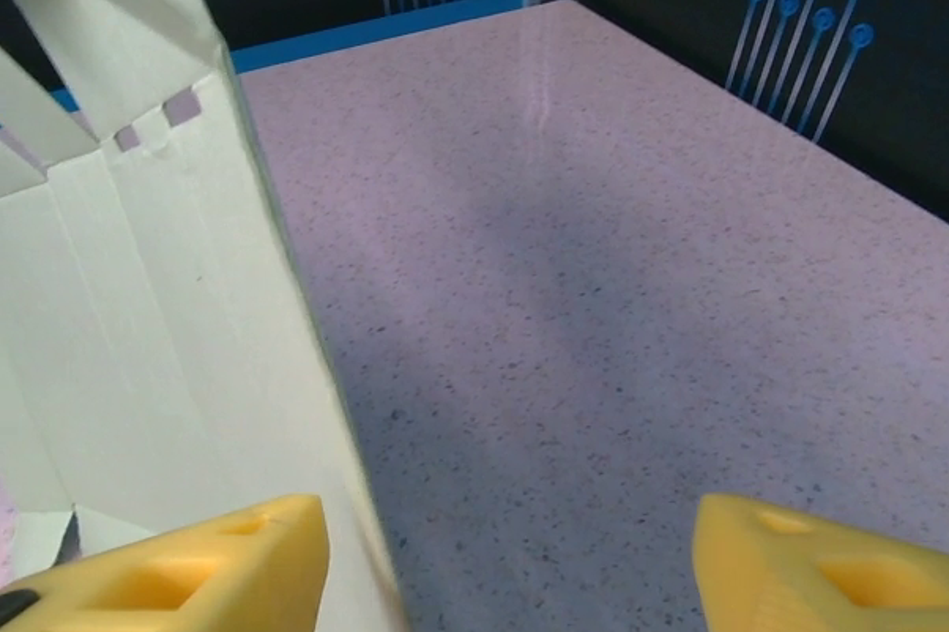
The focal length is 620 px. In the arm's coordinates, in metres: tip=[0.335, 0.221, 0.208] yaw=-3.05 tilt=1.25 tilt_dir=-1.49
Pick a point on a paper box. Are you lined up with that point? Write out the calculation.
Paper box: at (134, 322)
Where the gripper would land if it went straight down: below the picture
Offset right in the picture ~ -0.112 m
Offset up in the picture ~ 0.087 m
Picture right, in the arm's axes = (cos(yaw), sin(yaw)) = (cos(-3.05), sin(-3.05)) = (-0.996, -0.091)
Picture up, in the arm's axes = (-sin(yaw), cos(yaw)) = (0.091, -0.996)
Move = offset right * picture right + offset up * picture up = -0.112 * (-0.996, -0.091) + 0.087 * (0.091, -0.996) = (0.119, -0.076) m
New position = tip + move = (0.335, 0.221) + (0.119, -0.076) = (0.454, 0.145) m
Length of the move = sqrt(0.119**2 + (-0.076)**2) = 0.141 m
Lined up (within 0.02 m)? 0.141 >= 0.02, so no
